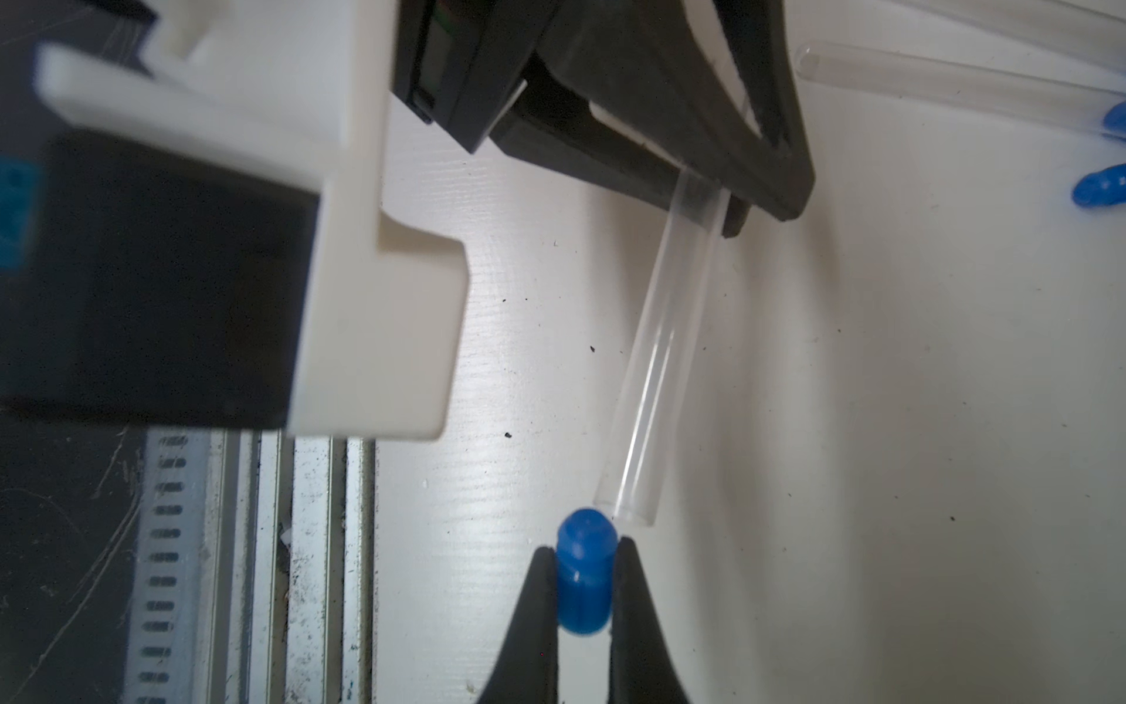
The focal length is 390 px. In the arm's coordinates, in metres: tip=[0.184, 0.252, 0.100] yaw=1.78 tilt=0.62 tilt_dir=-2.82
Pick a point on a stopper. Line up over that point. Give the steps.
Stopper: at (584, 572)
Spot straight below the gripper: (574, 569)
Gap right in the picture ≈ 0.004 m
Gap up in the picture ≈ 0.003 m
Picture right, in the arm's axes = (cos(yaw), sin(yaw)) = (cos(1.78), sin(1.78)) = (-0.208, 0.978)
Picture up, in the arm's axes = (-sin(yaw), cos(yaw)) = (-0.978, -0.208)
Move = gap right × picture right + gap up × picture up = 0.004 × (-0.208, 0.978) + 0.003 × (-0.978, -0.208) = (-0.004, 0.003) m
Goal = tip + move = (0.184, 0.252) + (-0.004, 0.003) = (0.180, 0.255) m
Distance to move = √((-0.004)² + 0.003²) = 0.005 m
Lined up already (within 0.02 m)? 0.005 < 0.02, so yes
